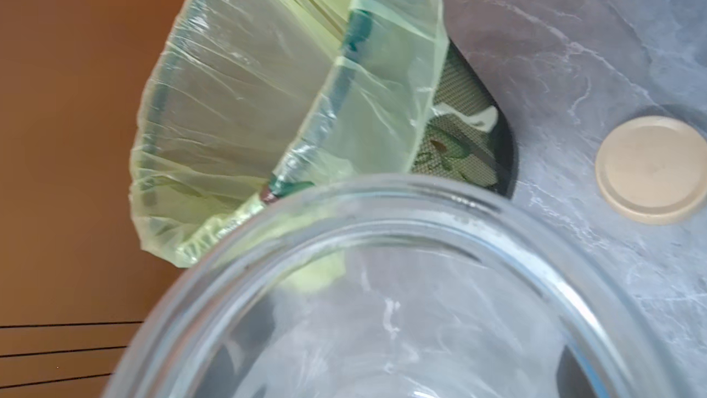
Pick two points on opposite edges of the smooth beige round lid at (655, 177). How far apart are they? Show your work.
Actual span ≈ 8.2 cm
Opposite edges: (655, 116), (655, 224)
Span in the image = 224 − 116 = 108 px
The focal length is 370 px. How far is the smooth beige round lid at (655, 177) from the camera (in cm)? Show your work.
Depth = focal length × actual span ÷ span in the image = 370 × 8.2 ÷ 108 = 28.1 cm
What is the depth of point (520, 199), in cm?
37.4
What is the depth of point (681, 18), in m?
0.332
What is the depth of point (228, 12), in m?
0.319
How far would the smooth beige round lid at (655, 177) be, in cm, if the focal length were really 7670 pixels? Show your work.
Depth = focal length × actual span ÷ span in the image = 7670 × 8.2 ÷ 108 = 582.4 cm
